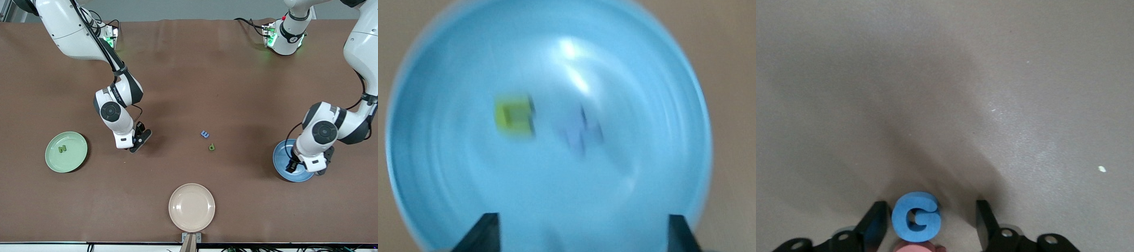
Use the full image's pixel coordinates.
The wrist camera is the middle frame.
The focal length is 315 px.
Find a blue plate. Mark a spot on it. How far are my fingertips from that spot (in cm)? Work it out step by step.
Where the fingertips would meet: at (583, 235), depth ≈ 16.4 cm
Blue plate: at (549, 138), depth ≈ 20.8 cm
Ahead = object depth - fingertip depth = 20.8 - 16.4 = 4.4 cm
Right of the fingertips ≈ -2.5 cm
Down from the fingertips ≈ -4.8 cm
Distance = √(ahead² + right² + down²) = √(4.4² + (-2.5)² + (-4.8)²) = 7.0 cm
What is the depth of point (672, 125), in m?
0.198
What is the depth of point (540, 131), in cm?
20.8
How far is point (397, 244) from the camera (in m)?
0.221
